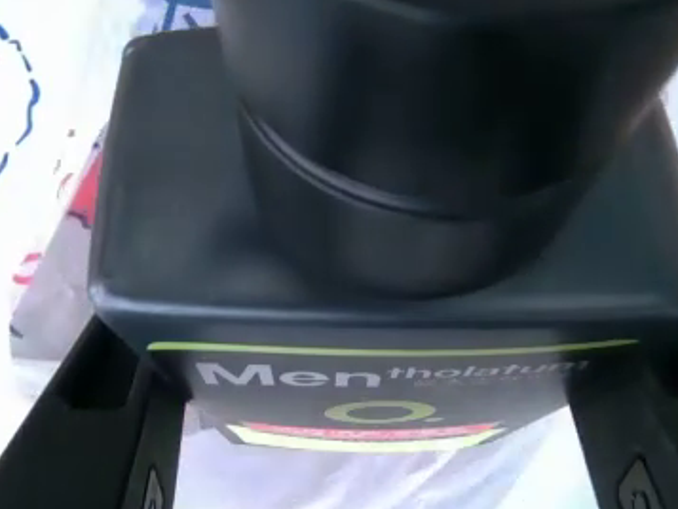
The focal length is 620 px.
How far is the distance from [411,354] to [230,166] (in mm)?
33

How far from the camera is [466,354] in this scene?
0.260 ft

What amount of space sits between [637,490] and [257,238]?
0.203 feet

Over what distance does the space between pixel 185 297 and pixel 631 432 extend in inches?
2.49

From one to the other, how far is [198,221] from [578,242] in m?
0.044

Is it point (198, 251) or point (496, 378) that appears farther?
point (496, 378)

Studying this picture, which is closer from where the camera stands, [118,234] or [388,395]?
[118,234]

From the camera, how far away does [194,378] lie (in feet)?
0.285

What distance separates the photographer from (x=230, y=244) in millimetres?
69

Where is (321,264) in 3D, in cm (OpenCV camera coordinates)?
(-0.2, 0.1, 6.6)

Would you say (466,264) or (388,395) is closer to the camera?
(466,264)

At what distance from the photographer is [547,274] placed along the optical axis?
72 mm

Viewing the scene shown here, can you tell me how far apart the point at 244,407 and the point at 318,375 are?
0.024 meters

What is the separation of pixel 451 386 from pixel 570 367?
0.017m

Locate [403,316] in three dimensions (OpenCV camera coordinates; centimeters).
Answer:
(0.7, 0.7, 7.0)

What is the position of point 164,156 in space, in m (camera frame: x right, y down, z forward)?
(-0.021, -0.012, 0.072)

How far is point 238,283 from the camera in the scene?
2.70 inches

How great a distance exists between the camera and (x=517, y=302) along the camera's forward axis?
0.071m

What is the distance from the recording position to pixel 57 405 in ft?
0.258

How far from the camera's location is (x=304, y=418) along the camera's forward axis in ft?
0.363

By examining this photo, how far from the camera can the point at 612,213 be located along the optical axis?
2.90 inches
